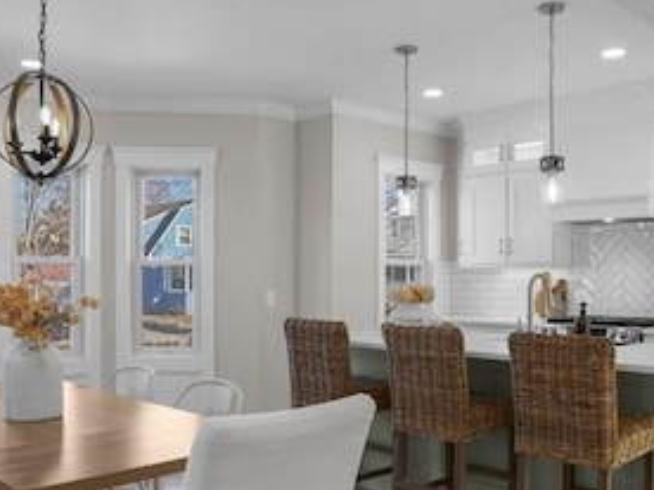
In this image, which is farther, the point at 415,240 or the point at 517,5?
the point at 415,240

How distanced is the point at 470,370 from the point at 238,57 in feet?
8.07

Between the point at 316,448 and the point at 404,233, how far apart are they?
515cm

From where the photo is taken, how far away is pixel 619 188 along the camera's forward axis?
18.1 ft

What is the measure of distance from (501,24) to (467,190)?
2.67 metres

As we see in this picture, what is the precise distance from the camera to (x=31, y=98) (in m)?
5.23

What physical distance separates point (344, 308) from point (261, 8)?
2.73 meters

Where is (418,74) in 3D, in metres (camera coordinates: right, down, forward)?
(0.64, -1.17, 5.15)

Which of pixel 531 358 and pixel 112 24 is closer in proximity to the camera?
pixel 531 358

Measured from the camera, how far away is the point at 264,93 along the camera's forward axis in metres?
5.76

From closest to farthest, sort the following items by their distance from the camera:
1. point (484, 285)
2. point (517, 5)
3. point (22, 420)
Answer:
1. point (22, 420)
2. point (517, 5)
3. point (484, 285)

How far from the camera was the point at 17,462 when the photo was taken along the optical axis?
7.19 feet

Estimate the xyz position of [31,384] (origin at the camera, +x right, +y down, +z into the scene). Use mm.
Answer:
(-1075, 517, 2826)

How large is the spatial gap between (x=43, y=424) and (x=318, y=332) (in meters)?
1.45

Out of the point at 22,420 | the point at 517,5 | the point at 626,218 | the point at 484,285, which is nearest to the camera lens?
the point at 22,420

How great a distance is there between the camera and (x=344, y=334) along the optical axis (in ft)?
12.2

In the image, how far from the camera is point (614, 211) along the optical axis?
18.2 ft

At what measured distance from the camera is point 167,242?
610cm

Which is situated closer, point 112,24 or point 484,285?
point 112,24

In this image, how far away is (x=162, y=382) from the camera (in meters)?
5.93

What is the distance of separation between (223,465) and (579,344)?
5.53 feet

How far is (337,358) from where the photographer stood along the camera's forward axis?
12.3ft

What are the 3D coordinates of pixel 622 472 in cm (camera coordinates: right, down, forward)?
(134, 104, 328)
